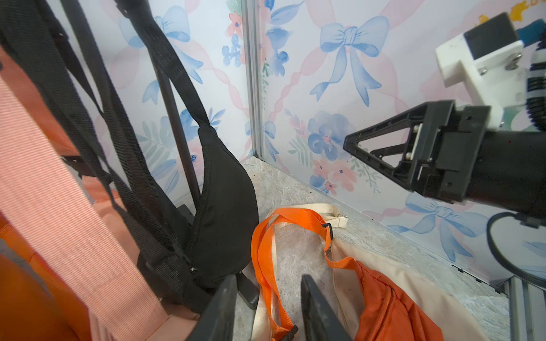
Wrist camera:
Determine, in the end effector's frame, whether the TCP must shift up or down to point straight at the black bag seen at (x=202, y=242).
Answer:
Shift down.
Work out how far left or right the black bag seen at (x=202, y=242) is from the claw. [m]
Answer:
It's 0.129 m left.
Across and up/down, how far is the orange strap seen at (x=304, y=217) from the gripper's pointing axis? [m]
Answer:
Go 0.083 m right and 0.201 m down.
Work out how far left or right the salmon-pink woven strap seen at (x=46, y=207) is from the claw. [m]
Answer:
It's 0.156 m left.
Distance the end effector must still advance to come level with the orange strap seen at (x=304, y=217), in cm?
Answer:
I'd say 29.6 cm.
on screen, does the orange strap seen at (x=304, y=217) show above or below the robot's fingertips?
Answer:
The orange strap seen at (x=304, y=217) appears above the robot's fingertips in the photo.
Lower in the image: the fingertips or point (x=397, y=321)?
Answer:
Point (x=397, y=321) is lower in the image.
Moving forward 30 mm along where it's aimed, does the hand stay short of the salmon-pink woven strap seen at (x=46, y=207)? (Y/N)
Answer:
Y
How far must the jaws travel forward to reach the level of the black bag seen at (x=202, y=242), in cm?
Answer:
21.1 cm more.
